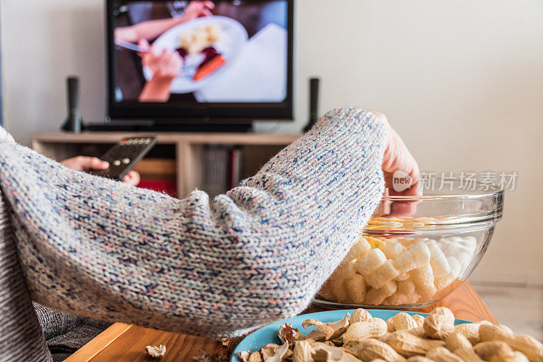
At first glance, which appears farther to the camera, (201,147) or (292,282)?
(201,147)

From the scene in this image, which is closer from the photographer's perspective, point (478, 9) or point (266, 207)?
point (266, 207)

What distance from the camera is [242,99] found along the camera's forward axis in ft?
7.05

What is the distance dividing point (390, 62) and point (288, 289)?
6.61 feet

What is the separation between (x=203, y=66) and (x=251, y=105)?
0.29 m

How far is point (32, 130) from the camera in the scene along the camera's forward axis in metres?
2.50

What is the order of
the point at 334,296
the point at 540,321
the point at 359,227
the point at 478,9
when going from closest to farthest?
the point at 359,227
the point at 334,296
the point at 540,321
the point at 478,9

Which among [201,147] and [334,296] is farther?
[201,147]

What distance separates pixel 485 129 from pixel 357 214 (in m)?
1.96

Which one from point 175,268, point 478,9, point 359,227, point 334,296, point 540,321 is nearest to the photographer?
point 175,268

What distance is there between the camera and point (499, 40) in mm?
2070

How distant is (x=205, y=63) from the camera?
2.14 metres

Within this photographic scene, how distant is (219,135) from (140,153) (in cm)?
98

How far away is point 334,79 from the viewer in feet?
7.29

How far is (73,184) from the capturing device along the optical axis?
35 centimetres

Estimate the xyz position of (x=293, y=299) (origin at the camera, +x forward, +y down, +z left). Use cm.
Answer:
(34, 9, -2)

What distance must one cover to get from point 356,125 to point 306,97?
1.83 meters

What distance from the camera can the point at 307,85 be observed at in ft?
7.38

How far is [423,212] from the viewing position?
1.63 feet

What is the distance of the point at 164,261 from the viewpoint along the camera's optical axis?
33 cm

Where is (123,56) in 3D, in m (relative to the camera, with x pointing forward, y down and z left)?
(2.21, -0.59, 0.71)

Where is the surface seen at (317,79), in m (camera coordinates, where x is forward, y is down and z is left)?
(2.04, -0.45, -0.21)

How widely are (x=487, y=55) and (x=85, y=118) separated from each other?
6.63ft
